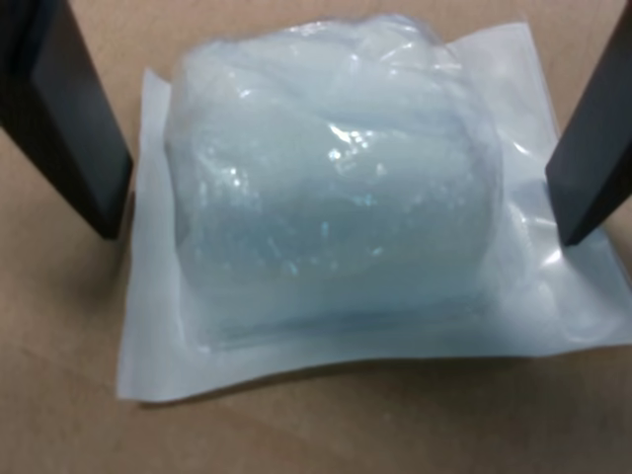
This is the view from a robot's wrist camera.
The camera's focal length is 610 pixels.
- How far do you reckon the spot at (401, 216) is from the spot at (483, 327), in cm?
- 2.8 centimeters
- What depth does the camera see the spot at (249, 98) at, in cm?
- 9.8 centimeters
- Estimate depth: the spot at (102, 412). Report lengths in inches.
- 3.9 inches
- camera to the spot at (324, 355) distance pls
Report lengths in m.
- 0.100 meters
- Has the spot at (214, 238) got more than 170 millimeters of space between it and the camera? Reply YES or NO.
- NO
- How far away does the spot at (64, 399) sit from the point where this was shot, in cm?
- 10.0 centimeters
